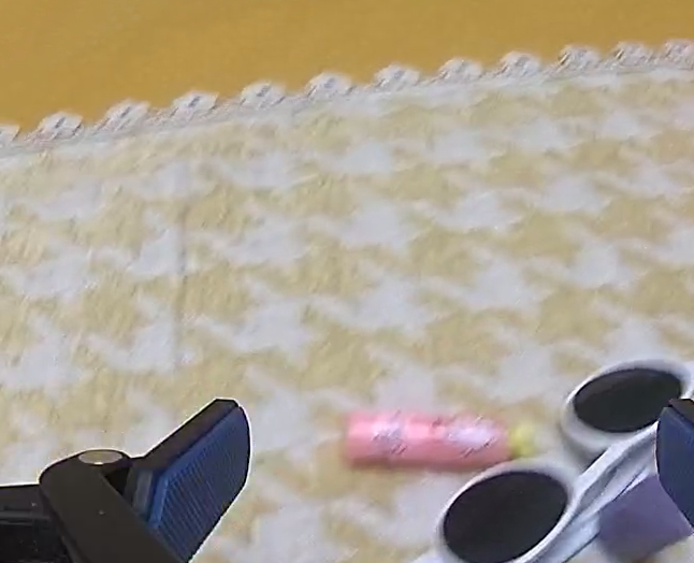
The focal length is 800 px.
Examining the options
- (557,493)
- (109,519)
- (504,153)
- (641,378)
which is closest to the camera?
(109,519)

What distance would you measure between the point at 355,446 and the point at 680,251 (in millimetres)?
172

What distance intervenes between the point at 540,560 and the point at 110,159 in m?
0.261

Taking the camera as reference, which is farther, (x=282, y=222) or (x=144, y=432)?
(x=282, y=222)

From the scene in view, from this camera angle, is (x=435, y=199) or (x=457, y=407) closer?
(x=457, y=407)

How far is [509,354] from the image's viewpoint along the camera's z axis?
0.295 meters

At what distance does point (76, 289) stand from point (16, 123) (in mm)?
125

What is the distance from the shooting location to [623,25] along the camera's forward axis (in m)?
0.458

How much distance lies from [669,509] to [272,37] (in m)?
0.331

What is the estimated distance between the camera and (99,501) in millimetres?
91

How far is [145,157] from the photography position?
0.369 meters

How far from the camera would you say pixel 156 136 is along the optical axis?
1.242 feet

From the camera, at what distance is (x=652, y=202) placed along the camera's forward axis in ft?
1.151

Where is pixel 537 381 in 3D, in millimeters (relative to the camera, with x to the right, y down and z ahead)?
(69, 37, 287)

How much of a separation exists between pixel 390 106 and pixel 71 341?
0.641 ft

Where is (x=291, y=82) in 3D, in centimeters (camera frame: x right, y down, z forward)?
(-3.0, -10.3, 41.0)

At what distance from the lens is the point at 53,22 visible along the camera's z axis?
454 millimetres

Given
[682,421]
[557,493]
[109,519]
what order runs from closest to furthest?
1. [109,519]
2. [682,421]
3. [557,493]

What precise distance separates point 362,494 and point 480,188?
0.522 ft

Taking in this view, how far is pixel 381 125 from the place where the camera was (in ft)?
1.262

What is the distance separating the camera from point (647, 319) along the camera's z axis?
30.5 cm

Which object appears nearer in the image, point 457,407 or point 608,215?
point 457,407

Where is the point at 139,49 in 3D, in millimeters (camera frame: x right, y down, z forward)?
(-120, -128, 431)
